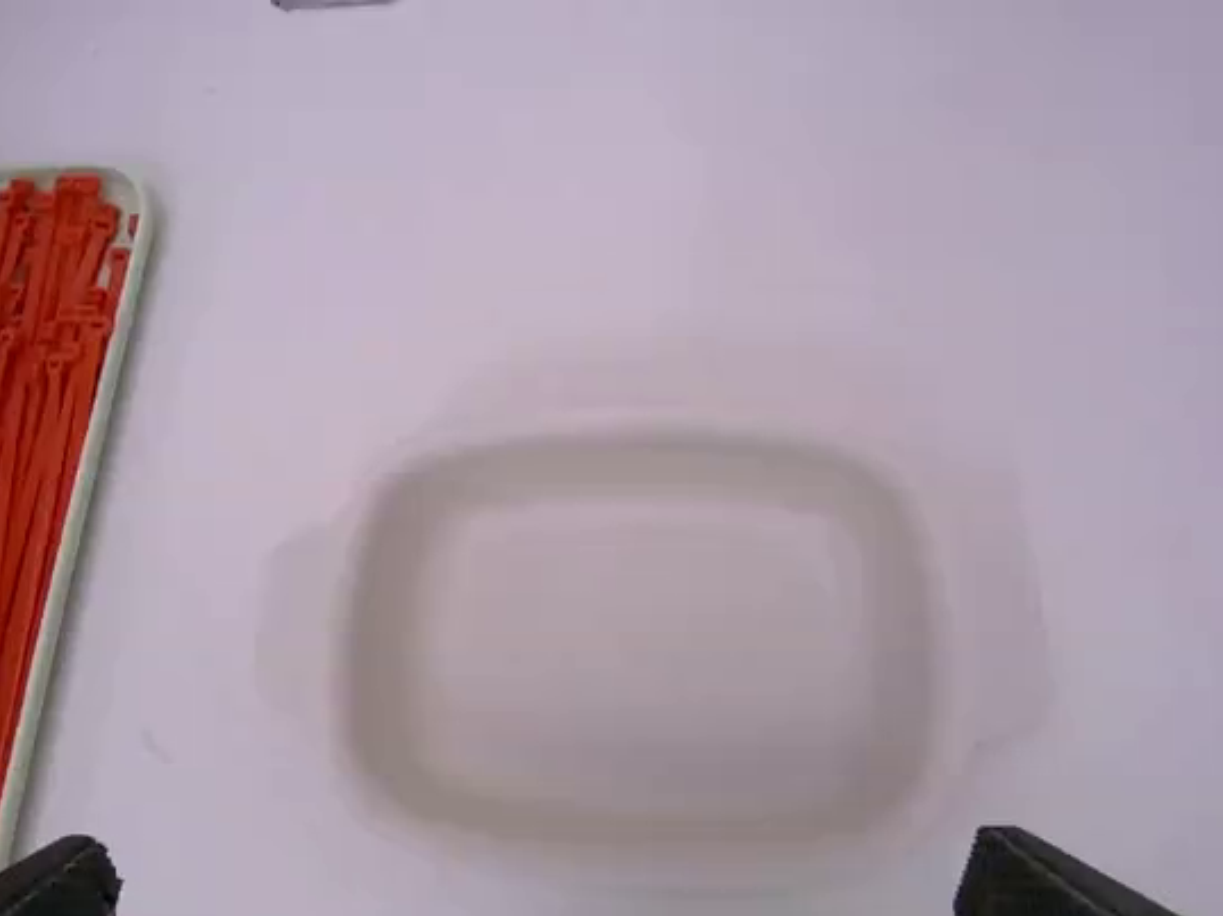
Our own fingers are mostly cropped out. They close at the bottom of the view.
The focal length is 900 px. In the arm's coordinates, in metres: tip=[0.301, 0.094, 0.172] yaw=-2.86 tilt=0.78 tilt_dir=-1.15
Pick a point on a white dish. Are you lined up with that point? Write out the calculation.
White dish: pixel (637, 462)
Going straight down, the gripper lands at: (630, 858)
Error right in the image ≈ 0.007 m
Error up in the image ≈ 0.130 m
Image right, in the arm's axes = (cos(yaw), sin(yaw)) = (cos(-2.86), sin(-2.86)) = (-0.961, -0.278)
Image up, in the arm's axes = (-sin(yaw), cos(yaw)) = (0.278, -0.961)
Move = error right * image right + error up * image up = 0.007 * (-0.961, -0.278) + 0.130 * (0.278, -0.961) = (0.029, -0.127) m
New position = tip + move = (0.301, 0.094) + (0.029, -0.127) = (0.330, -0.033) m
Distance to move = sqrt(0.029^2 + (-0.127)^2) = 0.130 m
Lined up (within 0.02 m)? 0.130 >= 0.02, so no
